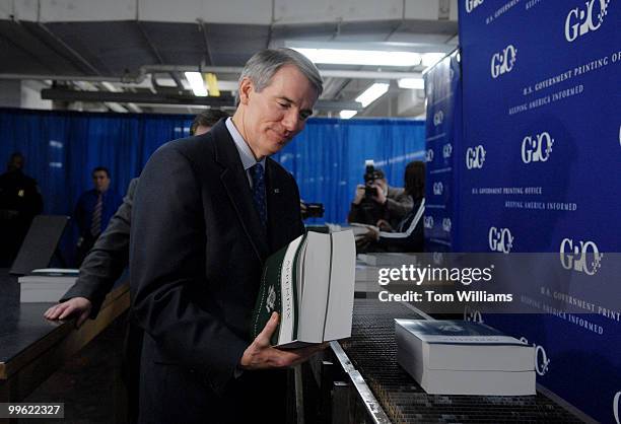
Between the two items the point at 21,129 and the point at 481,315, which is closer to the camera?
the point at 481,315

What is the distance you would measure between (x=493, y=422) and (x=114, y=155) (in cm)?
796

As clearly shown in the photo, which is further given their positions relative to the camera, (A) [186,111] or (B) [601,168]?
(A) [186,111]

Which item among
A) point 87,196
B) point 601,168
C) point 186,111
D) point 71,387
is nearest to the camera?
point 601,168

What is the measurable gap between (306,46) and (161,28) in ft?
4.37

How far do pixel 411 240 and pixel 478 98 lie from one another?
174cm

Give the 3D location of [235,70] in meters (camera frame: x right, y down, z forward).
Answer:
(-0.81, -1.54, 6.29)

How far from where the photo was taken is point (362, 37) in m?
5.30

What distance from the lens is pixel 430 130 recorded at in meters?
3.58

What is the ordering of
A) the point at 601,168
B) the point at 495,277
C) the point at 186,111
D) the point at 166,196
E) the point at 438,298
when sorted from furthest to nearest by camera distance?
the point at 186,111 > the point at 438,298 > the point at 495,277 > the point at 601,168 > the point at 166,196

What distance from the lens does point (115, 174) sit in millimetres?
8133

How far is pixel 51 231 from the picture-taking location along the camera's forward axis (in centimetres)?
265

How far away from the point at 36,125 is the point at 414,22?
5588mm

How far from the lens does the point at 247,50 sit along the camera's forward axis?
239 inches

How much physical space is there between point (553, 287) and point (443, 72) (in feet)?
6.55

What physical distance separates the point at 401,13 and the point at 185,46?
7.54 ft

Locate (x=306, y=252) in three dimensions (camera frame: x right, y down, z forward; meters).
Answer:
(-0.01, 0.06, 0.90)

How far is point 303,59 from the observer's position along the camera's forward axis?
111cm

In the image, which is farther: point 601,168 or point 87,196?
point 87,196

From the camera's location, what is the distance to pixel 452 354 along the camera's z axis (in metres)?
0.99

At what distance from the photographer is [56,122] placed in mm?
7988

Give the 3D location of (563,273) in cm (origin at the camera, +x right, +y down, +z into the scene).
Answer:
(68, 16, 155)

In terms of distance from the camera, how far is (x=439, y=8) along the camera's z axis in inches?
191
